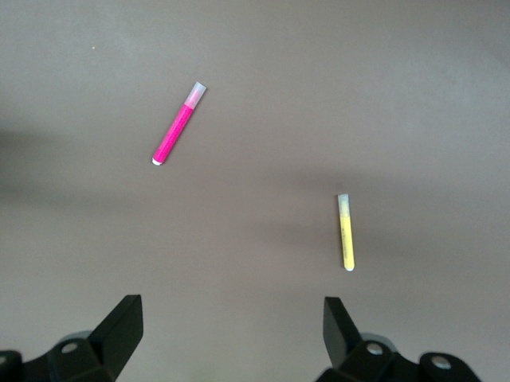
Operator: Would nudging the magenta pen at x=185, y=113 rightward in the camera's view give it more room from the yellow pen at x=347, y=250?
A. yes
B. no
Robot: B.
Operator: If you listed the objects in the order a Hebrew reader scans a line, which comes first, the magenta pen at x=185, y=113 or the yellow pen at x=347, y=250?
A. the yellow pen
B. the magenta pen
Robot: A.
